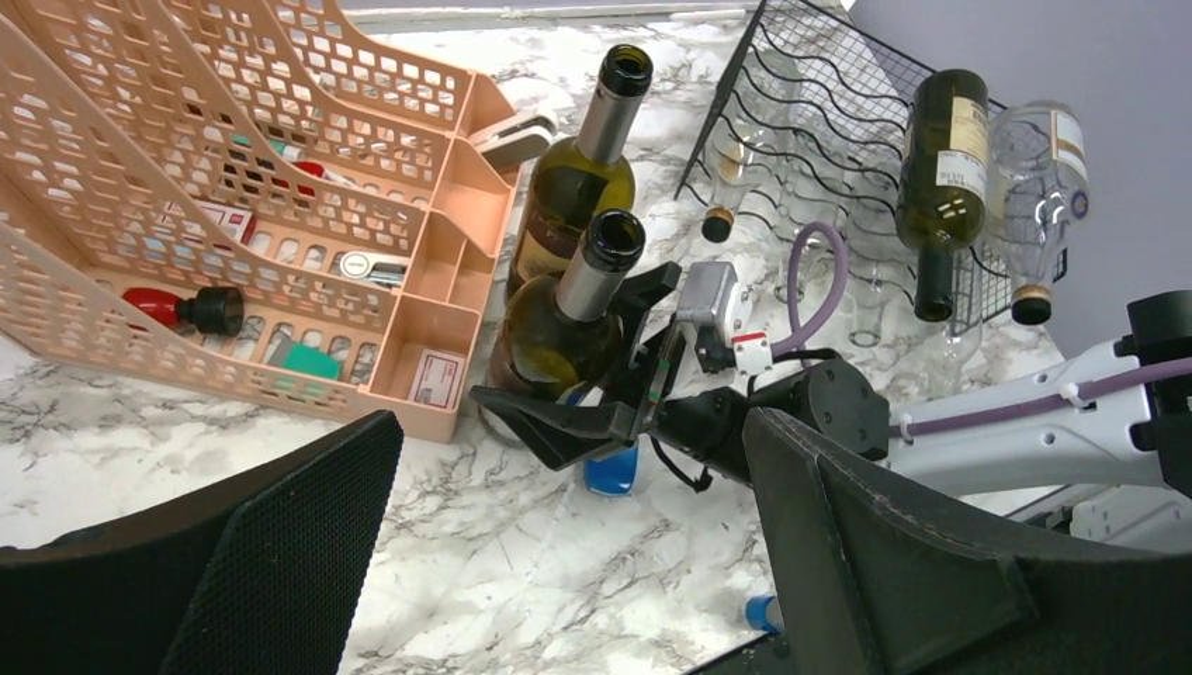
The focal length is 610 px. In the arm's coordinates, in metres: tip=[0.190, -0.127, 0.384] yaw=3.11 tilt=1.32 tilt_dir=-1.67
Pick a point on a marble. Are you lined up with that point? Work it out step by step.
Marble: pixel (536, 577)
Where the gripper would land if lowered straight down: (473, 566)
Offset right in the picture ≈ 0.050 m
Offset up in the picture ≈ -0.007 m
Picture right, in the arm's axes = (cos(yaw), sin(yaw)) = (cos(3.11), sin(3.11)) = (-1.000, 0.032)
Picture up, in the arm's axes = (-sin(yaw), cos(yaw)) = (-0.032, -1.000)
Move = offset right * picture right + offset up * picture up = 0.050 * (-1.000, 0.032) + (-0.007) * (-0.032, -1.000) = (-0.050, 0.009) m
New position = tip + move = (0.190, -0.127) + (-0.050, 0.009) = (0.140, -0.118) m
Length of the move = sqrt((-0.050)^2 + 0.009^2) = 0.051 m
Lined up (within 0.02 m)? 0.051 >= 0.02, so no
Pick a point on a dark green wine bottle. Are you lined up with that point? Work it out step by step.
Dark green wine bottle: pixel (557, 352)
Where the gripper would land if lowered straight down: (473, 566)
Offset right in the picture ≈ 0.026 m
Offset up in the picture ≈ 0.097 m
Picture right, in the arm's axes = (cos(yaw), sin(yaw)) = (cos(3.11), sin(3.11)) = (-1.000, 0.032)
Picture up, in the arm's axes = (-sin(yaw), cos(yaw)) = (-0.032, -1.000)
Move = offset right * picture right + offset up * picture up = 0.026 * (-1.000, 0.032) + 0.097 * (-0.032, -1.000) = (-0.029, -0.096) m
New position = tip + move = (0.190, -0.127) + (-0.029, -0.096) = (0.161, -0.223) m
Length of the move = sqrt((-0.029)^2 + (-0.096)^2) = 0.100 m
Lined up (within 0.02 m)? 0.100 >= 0.02, so no
